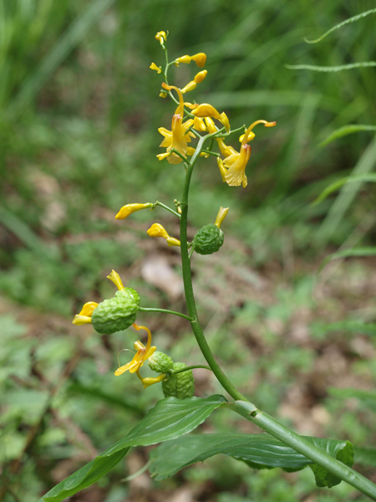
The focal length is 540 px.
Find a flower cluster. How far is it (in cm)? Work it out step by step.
Position in the image: (203, 239)
Edges: (143, 385), (205, 56)
Apparent span = √((205 − 143)² + (385 − 56)²) = 335 px
Actual span ≈ 12.0 cm
Depth = focal length × actual span ÷ apparent span = 540 × 12.0 ÷ 335 = 19.3 cm
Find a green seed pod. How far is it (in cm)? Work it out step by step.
Position in the image: (116, 312)
Edges: (95, 330), (138, 294)
Apparent span = √((138 − 95)² + (330 − 294)²) = 56 px
Actual span ≈ 1.8 cm
Depth = focal length × actual span ÷ apparent span = 540 × 1.8 ÷ 56 = 17.4 cm
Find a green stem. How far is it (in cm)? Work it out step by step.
Position in the image: (190, 288)
Edges: (198, 142), (236, 398)
Apparent span = √((236 − 198)² + (398 − 142)²) = 259 px
Actual span ≈ 8.6 cm
Depth = focal length × actual span ÷ apparent span = 540 × 8.6 ÷ 259 = 17.9 cm
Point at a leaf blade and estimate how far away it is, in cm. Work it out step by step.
Position in the image: (243, 452)
Edges: (151, 452), (352, 453)
Apparent span = √((352 − 151)² + (453 − 452)²) = 201 px
Actual span ≈ 7.2 cm
Depth = focal length × actual span ÷ apparent span = 540 × 7.2 ÷ 201 = 19.3 cm
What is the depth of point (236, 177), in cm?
19.4
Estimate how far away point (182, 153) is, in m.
0.191
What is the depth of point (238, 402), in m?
0.180
